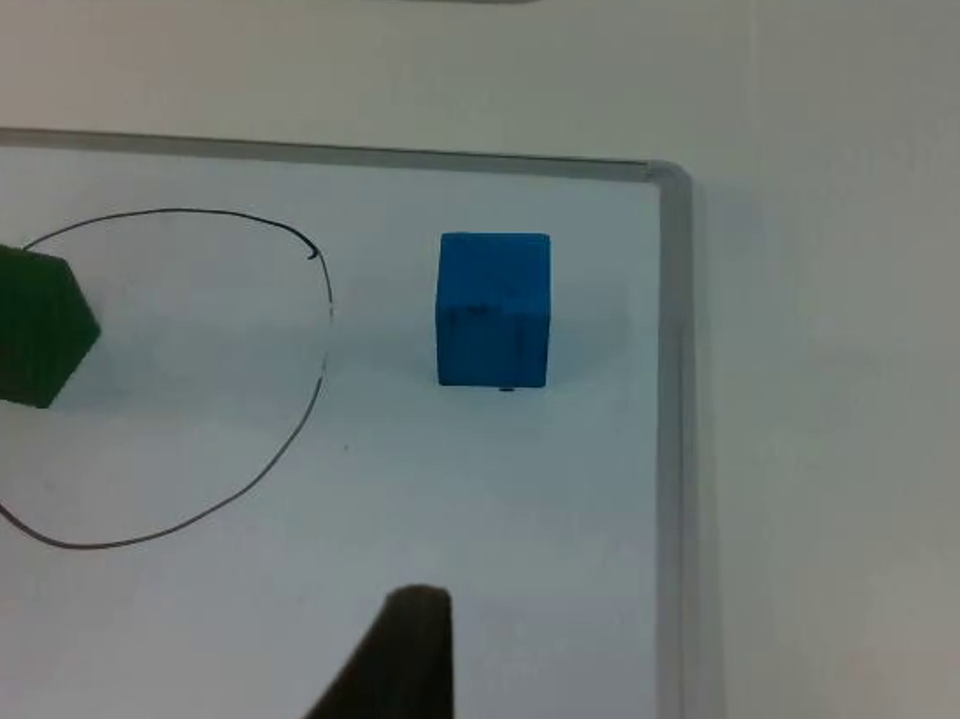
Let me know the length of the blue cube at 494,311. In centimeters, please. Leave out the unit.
6.9

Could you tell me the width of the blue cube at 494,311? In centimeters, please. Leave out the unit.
4.8

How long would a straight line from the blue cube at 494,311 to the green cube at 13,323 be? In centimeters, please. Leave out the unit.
20.1

